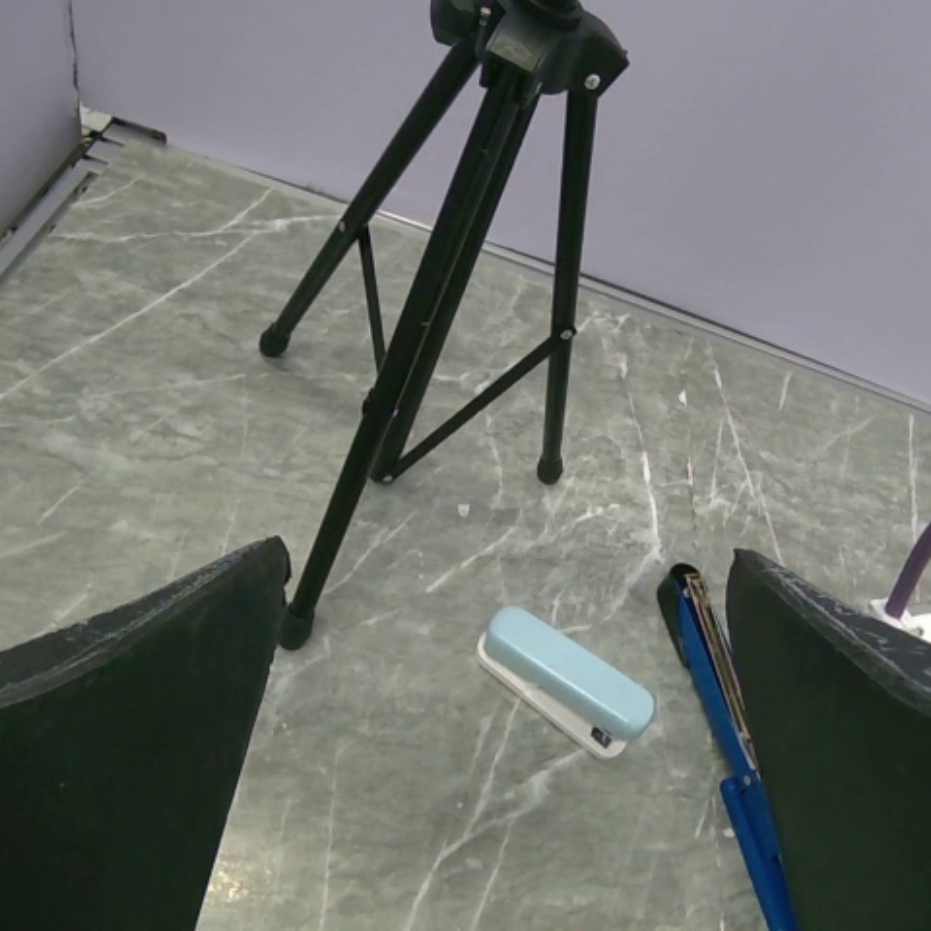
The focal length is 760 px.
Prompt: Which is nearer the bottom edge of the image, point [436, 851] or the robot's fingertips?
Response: Point [436, 851].

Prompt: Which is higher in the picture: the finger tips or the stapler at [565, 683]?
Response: The finger tips.

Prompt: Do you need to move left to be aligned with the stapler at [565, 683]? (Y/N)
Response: N.

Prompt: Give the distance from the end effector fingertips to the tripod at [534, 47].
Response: Approx. 0.202m.

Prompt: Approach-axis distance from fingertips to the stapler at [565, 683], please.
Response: Approx. 0.095m.

